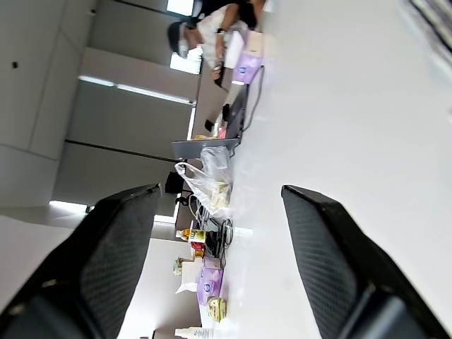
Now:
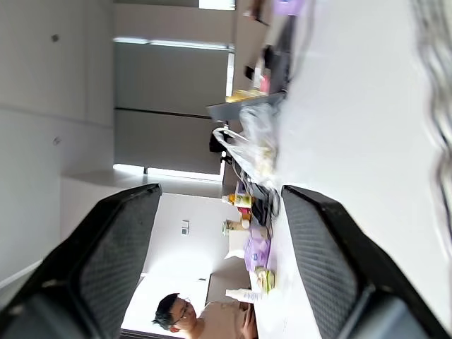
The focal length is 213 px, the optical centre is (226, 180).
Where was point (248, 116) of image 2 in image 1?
[207, 155]
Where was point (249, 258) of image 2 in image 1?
[202, 290]
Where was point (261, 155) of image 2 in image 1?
[218, 188]
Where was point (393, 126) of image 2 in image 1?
[309, 153]
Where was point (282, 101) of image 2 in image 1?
[238, 146]
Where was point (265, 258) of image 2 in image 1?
[218, 288]
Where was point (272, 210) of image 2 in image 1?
[226, 240]
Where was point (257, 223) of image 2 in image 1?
[210, 255]
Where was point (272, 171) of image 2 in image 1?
[226, 204]
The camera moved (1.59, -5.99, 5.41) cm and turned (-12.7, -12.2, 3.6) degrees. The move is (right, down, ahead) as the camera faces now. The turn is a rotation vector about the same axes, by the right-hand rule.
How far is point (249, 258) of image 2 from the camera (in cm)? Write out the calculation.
In image 1: (202, 290)
Lens distortion: small
Without the rotation = (202, 290) rotated by (12.7, 12.2, -3.6) degrees = (253, 235)
Disparity in y = 235 - 258 = -23 px
Pixels from centre = 235 - 180 = 55 px
Depth = (focal length * move down - pixels from centre * move ahead) / disparity = (213 * (-5.99) - 55 * 5.41) / (-23) = (-1275.87 - 297.55) / (-23) = -1573.42 / (-23) = 68.4 cm
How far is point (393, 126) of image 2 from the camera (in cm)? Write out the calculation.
In image 1: (309, 153)
Lens distortion: small
Without the rotation = (309, 153) rotated by (12.7, 12.2, -3.6) degrees = (371, 88)
Disparity in y = 88 - 126 = -38 px
Pixels from centre = 88 - 180 = -92 px
Depth = (focal length * move down - pixels from centre * move ahead) / disparity = (213 * (-5.99) - (-92) * 5.41) / (-38) = (-1275.87 - (-497.72)) / (-38) = -778.15 / (-38) = 20.5 cm
